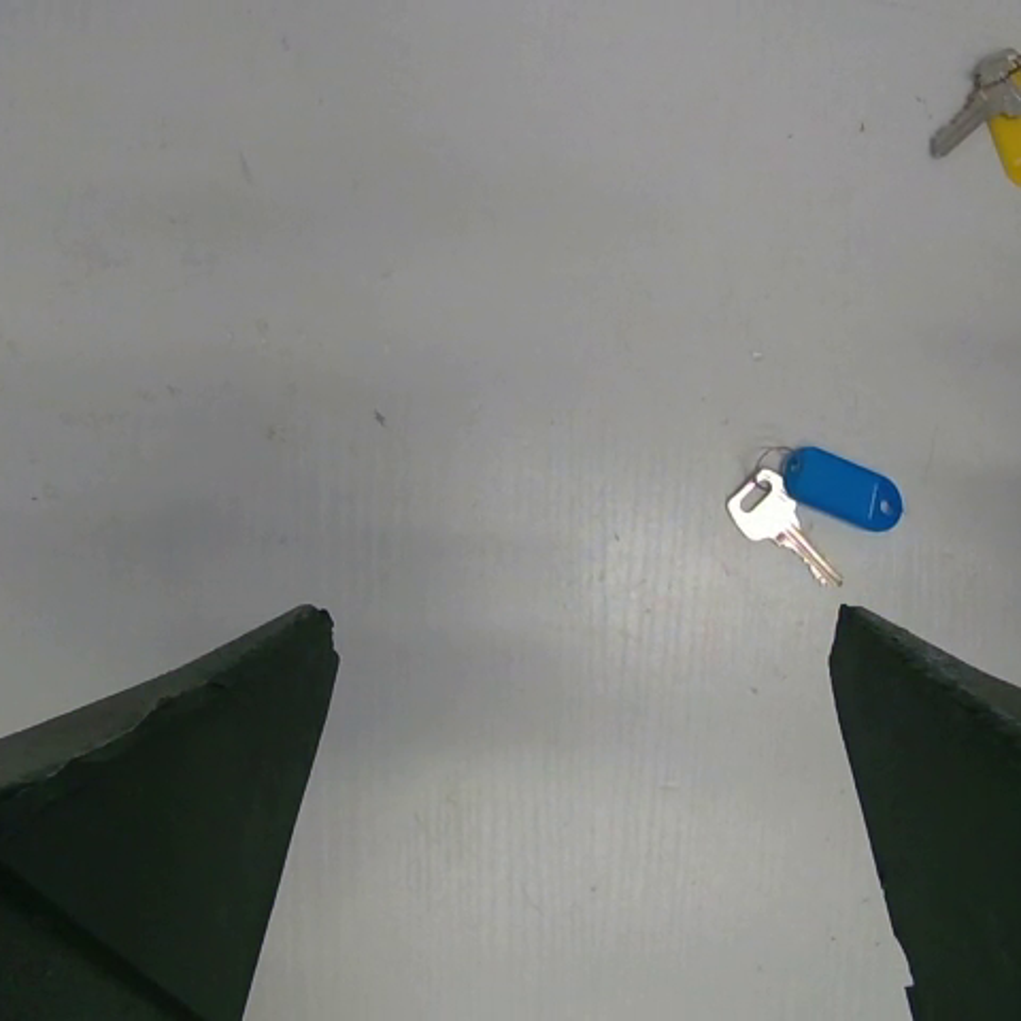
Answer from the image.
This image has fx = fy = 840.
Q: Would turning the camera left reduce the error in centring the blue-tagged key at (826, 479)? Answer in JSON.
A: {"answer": "no"}
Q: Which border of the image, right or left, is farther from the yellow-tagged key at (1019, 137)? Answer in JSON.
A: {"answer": "left"}
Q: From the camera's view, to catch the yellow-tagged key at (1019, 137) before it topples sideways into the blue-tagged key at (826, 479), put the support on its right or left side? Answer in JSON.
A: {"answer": "left"}
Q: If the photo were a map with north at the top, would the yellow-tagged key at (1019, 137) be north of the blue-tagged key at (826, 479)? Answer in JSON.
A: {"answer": "yes"}
